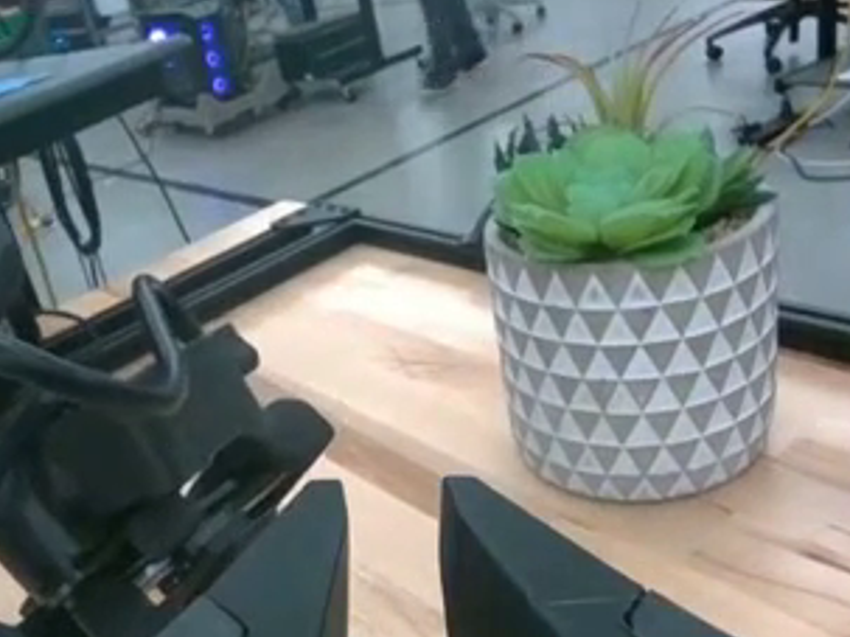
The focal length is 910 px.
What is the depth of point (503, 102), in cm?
427.5
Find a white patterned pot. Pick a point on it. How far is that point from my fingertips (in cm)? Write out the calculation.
Where the fingertips would meet: at (395, 506), depth ≈ 10.9 cm
White patterned pot: at (635, 346), depth ≈ 39.5 cm
Ahead = object depth − fingertip depth = 39.5 − 10.9 = 28.6 cm
Right of the fingertips ≈ 13.2 cm
Down from the fingertips ≈ -2.0 cm
Distance = √(ahead² + right² + down²) = √(28.6² + 13.2² + (-2.0)²) = 31.6 cm
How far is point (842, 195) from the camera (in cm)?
262.7
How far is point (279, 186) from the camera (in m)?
3.934
